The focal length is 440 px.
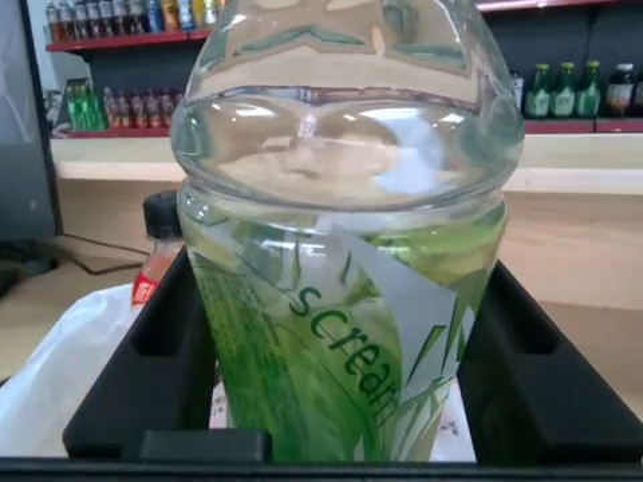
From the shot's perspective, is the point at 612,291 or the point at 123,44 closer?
the point at 612,291

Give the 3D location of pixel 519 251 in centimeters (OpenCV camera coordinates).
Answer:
(21.1, 1.1, 48.3)

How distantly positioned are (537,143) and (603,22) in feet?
5.359

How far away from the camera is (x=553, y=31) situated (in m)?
1.677

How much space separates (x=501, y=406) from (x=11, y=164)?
1.753 ft

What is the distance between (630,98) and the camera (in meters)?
1.463

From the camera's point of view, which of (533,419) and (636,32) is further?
(636,32)

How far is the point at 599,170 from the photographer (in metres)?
0.334

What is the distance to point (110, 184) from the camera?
0.587 m

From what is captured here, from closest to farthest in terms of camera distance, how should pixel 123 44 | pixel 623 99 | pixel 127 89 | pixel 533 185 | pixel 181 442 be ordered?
pixel 181 442, pixel 533 185, pixel 623 99, pixel 123 44, pixel 127 89

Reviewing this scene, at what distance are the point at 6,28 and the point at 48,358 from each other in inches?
14.94

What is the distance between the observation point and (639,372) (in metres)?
0.394

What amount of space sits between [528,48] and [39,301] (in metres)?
1.834

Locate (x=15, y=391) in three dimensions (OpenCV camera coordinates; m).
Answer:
(-0.162, 0.080, 0.223)

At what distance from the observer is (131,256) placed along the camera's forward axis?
0.625m

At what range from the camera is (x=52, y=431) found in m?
0.246

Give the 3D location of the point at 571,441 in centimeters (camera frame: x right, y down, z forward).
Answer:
(3.6, 2.9, 6.6)

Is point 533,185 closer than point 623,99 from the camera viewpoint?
Yes

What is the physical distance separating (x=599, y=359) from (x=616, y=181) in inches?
6.84

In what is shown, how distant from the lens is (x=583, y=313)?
1.560 feet

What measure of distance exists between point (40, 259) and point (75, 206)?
0.090 meters

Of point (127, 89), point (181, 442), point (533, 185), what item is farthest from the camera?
point (127, 89)

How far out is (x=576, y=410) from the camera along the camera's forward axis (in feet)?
0.232
